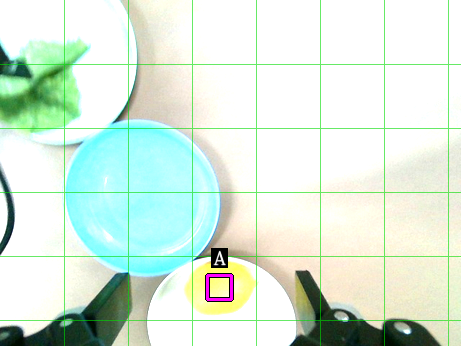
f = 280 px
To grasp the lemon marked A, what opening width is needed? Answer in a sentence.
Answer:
The lemon marked A has a width of 0.089 m.
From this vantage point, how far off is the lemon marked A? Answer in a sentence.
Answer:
In camera coordinates, the lemon marked A has a depth of 0.336 m.
